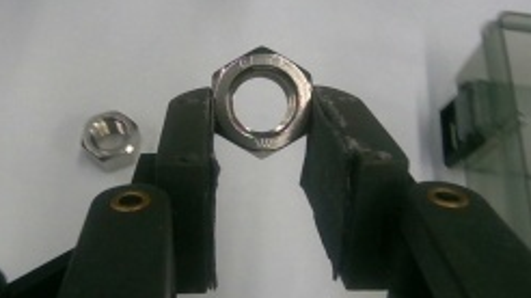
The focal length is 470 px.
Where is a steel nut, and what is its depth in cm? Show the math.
Position in the image: (109, 132)
Opposite edges: (94, 159), (132, 121)
Size in pixels = sqrt((132 - 94)^2 + (159 - 121)^2) = 54 px
True size: about 2.1 cm
Distance = focal length * true size / size in pixels = 470 * 2.1 / 54 = 18.3 cm
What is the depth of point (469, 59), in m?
0.205
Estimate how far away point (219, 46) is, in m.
0.222
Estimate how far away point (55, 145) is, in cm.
19.4
